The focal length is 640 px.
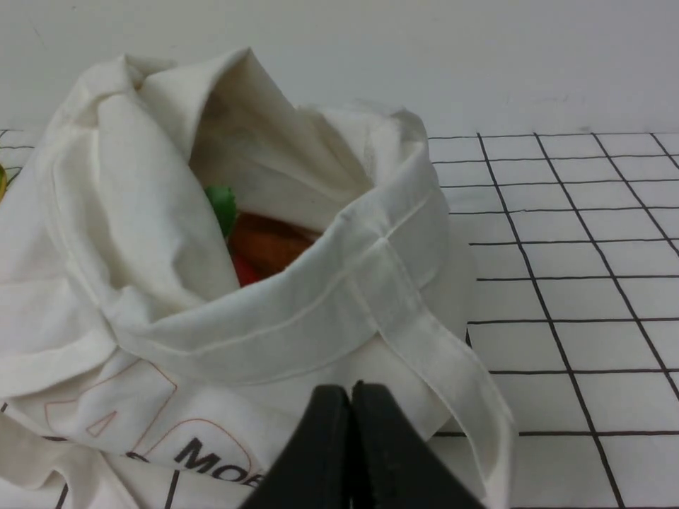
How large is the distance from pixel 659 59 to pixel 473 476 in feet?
1.419

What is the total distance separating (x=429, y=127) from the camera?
0.598 metres

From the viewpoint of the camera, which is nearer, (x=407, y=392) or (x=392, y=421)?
(x=392, y=421)

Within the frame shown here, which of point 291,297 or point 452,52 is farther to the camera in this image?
point 452,52

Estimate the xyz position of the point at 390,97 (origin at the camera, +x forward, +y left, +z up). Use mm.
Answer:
(581, -45, 141)

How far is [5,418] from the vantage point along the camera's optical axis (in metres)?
0.276

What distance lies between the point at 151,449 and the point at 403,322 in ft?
0.338

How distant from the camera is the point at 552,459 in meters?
0.290

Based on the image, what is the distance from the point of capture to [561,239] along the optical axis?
0.446 m

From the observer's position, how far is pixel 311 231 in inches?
13.05

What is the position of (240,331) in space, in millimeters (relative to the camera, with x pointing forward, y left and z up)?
(203, 31, -25)

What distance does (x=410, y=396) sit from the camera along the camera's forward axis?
23.8 centimetres

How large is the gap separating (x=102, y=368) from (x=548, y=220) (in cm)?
34.7

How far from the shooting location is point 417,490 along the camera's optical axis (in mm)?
77

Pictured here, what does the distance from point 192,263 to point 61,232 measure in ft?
0.159

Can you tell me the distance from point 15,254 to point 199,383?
0.092 metres

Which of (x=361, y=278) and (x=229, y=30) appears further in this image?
(x=229, y=30)

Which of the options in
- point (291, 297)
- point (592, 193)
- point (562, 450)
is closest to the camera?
point (291, 297)

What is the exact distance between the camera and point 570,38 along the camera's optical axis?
1.797 ft

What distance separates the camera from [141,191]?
0.223m

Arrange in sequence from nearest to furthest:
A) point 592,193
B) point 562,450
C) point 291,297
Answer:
point 291,297 < point 562,450 < point 592,193

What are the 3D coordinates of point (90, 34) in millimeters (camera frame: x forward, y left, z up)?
(549, 214, 190)

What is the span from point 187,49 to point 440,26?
217 mm
